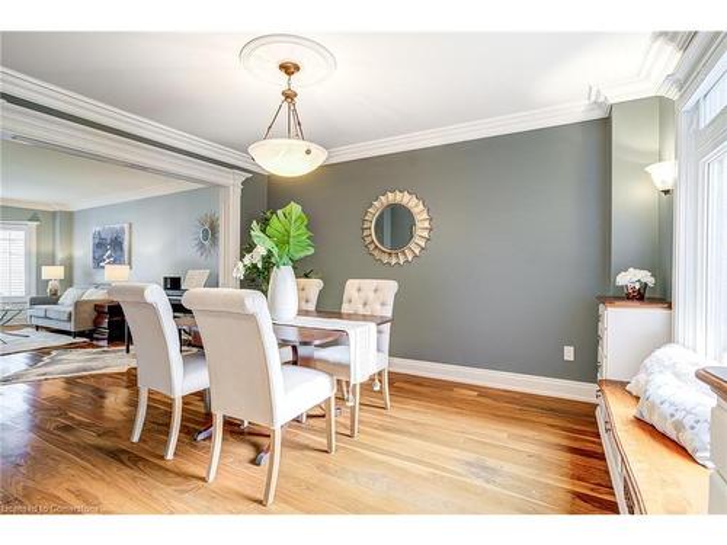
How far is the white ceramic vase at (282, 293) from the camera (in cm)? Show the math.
Edges: (280, 266), (284, 321)
Actual size ≈ 37.6 cm
Size in the image = √((284 - 280)² + (321 - 266)²) = 55 px
Focal length ≈ 370 px
Distance from the camera = focal length · actual size / size in the image = 370 · 37.6 / 55 = 252.9 cm
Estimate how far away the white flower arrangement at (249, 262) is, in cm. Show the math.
Edges: (233, 276), (266, 250)
Actual size ≈ 27.3 cm
Size in the image = √((266 - 233)² + (276 - 250)²) = 42 px
Distance from the camera = focal length · actual size / size in the image = 370 · 27.3 / 42 = 240.5 cm
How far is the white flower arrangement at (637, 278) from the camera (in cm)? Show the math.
Edges: (615, 277), (655, 278)
Actual size ≈ 26.0 cm
Size in the image = √((655 - 615)² + (278 - 277)²) = 40 px
Distance from the camera = focal length · actual size / size in the image = 370 · 26.0 / 40 = 240.5 cm
